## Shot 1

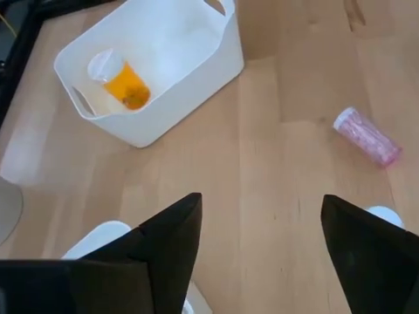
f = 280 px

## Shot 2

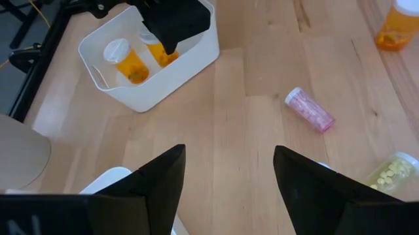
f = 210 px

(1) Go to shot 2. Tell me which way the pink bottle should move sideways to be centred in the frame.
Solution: Left
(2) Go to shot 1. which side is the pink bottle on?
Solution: Right
